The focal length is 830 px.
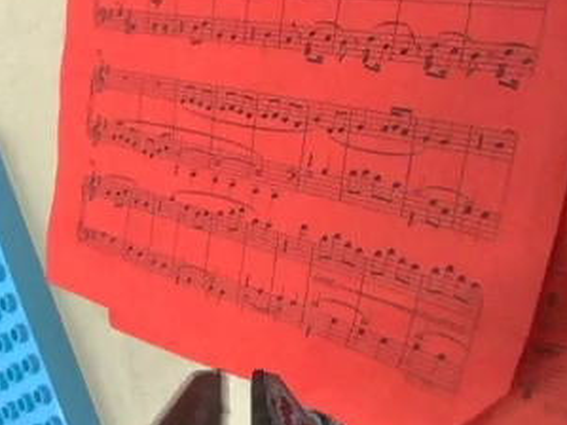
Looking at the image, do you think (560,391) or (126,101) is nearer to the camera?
(560,391)

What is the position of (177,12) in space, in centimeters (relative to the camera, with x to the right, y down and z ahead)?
(-3.7, -6.8, 28.9)

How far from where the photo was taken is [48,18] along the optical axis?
0.38 meters

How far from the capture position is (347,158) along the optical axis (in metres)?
0.25

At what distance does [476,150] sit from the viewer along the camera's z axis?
227 millimetres

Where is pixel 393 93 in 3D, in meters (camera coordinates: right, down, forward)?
(0.031, -0.033, 0.241)

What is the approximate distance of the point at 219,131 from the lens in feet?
0.93

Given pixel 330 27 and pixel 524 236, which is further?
pixel 330 27

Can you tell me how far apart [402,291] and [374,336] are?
0.055 feet

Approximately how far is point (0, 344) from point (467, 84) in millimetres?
276

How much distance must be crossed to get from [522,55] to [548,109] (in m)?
0.02

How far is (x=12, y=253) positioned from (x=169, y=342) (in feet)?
0.43

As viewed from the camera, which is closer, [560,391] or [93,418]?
[560,391]

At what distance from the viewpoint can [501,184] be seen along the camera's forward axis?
22.3 cm

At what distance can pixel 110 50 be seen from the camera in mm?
314

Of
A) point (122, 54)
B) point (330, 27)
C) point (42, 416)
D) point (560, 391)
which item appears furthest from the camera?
point (42, 416)

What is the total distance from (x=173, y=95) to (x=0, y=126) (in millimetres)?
157

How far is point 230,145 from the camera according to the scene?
0.28 m

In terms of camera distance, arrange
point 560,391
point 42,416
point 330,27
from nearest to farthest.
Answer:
point 560,391
point 330,27
point 42,416

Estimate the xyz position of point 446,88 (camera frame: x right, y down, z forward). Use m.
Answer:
(0.044, -0.033, 0.231)

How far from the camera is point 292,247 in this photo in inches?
10.45

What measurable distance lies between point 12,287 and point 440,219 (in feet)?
0.78

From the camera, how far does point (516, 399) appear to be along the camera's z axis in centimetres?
22.5
